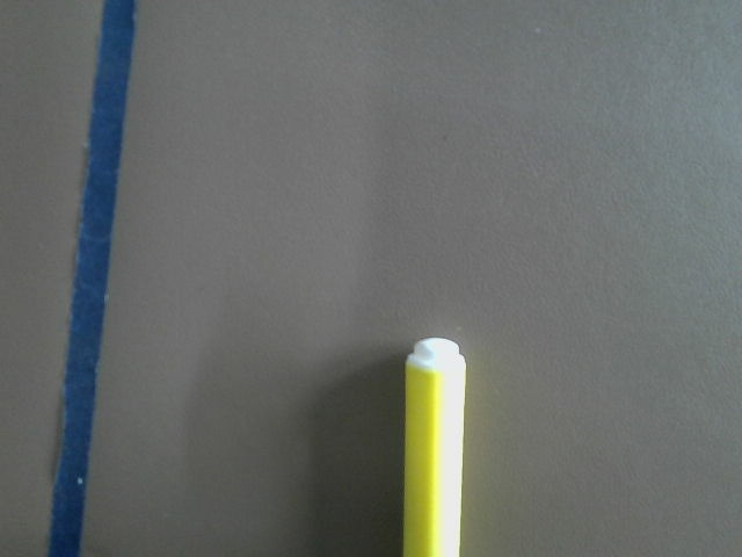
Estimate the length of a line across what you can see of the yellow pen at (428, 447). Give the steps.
Real size ≈ 1.6 cm
Edge pixels: (404, 447), (461, 447)
Size in pixels = 461 − 404 = 57 px
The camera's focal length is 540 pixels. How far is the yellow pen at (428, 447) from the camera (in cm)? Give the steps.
Distance = focal length × real size / size in pixels = 540 × 1.6 / 57 = 15.2 cm
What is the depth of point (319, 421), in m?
0.157
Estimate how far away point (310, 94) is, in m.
0.151
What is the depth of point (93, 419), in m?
0.160
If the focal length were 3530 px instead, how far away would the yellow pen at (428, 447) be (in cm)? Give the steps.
Distance = focal length × real size / size in pixels = 3530 × 1.6 / 57 = 99.1 cm
